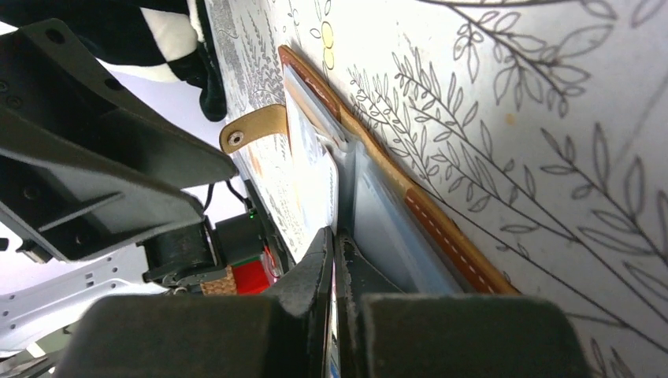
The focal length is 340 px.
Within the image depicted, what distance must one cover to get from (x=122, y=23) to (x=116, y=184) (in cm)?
33.6

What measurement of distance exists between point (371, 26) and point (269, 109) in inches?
4.44

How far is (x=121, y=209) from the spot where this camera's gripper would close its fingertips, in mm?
101

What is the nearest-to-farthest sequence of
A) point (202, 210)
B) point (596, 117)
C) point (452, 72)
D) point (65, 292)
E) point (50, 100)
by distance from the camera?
point (596, 117) < point (452, 72) < point (202, 210) < point (50, 100) < point (65, 292)

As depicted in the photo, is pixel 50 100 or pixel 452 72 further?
pixel 50 100

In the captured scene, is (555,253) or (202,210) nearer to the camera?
(555,253)

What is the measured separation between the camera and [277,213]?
14.04 inches

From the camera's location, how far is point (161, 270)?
0.400 meters

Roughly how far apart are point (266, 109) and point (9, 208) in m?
0.125

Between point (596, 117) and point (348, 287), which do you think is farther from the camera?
point (348, 287)

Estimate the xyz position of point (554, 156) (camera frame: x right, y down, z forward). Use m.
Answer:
(0.035, -0.006, 0.054)

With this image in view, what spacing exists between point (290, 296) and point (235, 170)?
11.7cm

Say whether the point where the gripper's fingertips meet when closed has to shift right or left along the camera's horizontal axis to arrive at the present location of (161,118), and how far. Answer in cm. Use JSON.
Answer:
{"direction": "left", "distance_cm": 9.0}

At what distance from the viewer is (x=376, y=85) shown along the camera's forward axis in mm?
98

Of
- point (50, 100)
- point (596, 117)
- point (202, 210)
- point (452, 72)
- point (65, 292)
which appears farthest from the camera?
point (65, 292)

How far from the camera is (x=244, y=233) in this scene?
1.485 feet

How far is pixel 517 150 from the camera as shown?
2.38 inches

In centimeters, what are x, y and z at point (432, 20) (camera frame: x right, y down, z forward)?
(2.0, -3.5, 6.9)

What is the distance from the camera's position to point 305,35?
0.137 metres

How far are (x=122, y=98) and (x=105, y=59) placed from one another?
0.322 m

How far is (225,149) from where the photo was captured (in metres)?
0.193

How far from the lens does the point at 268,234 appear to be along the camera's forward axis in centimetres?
44.4

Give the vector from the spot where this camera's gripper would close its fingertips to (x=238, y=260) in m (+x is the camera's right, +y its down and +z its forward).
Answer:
(-0.132, 0.072, 0.309)

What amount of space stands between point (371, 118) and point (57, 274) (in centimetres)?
46.4

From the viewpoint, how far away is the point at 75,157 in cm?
14.3

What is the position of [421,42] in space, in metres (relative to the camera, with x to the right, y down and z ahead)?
(0.019, -0.033, 0.075)

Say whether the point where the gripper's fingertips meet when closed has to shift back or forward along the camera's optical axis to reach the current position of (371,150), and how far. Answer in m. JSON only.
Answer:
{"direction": "back", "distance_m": 0.042}
